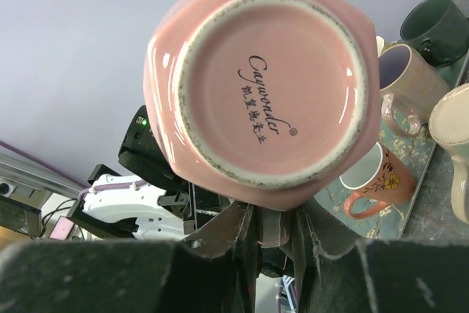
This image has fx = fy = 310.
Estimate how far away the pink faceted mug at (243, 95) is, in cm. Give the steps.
Real size ~ 6.9 cm
Opposite edges: (144, 95), (377, 95)
Apparent size = 377 - 144 = 233 px
Depth = focal length * real size / apparent size = 310 * 6.9 / 233 = 9.2 cm
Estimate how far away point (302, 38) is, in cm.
8.4
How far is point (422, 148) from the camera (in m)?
0.495
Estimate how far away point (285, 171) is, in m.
0.085
